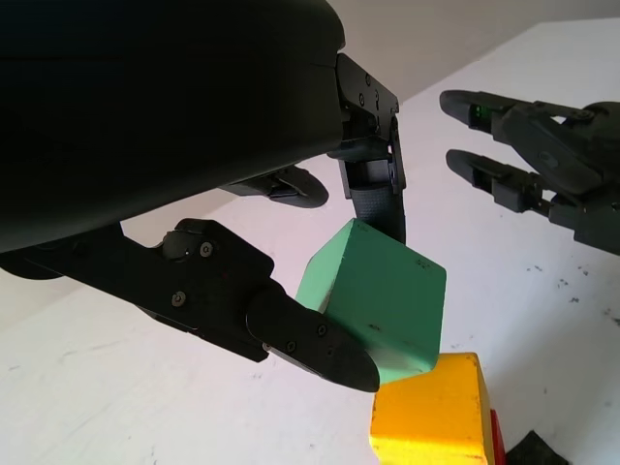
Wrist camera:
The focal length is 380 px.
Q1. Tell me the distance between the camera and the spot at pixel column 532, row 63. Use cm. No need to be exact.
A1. 60 centimetres

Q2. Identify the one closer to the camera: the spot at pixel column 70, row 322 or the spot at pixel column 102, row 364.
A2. The spot at pixel column 102, row 364

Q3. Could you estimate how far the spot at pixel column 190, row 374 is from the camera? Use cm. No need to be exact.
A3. 35 centimetres

